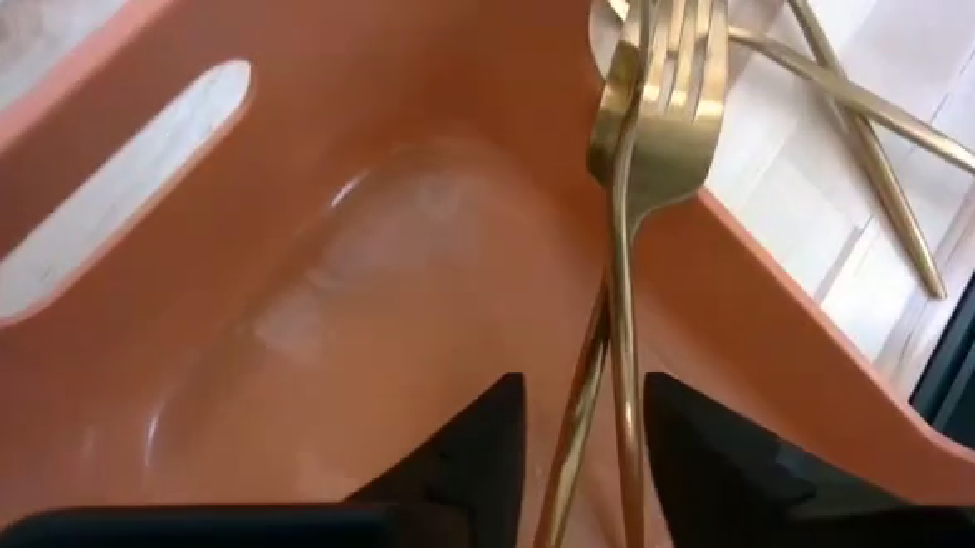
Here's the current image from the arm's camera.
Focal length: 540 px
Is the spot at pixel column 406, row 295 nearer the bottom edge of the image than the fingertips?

No.

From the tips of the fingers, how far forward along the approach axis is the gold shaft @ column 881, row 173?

0.099m.

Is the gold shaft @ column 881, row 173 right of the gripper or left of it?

Right.

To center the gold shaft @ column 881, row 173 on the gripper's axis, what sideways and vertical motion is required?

Right: 0.112m, up: 0.034m.

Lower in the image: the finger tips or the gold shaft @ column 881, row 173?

The finger tips.

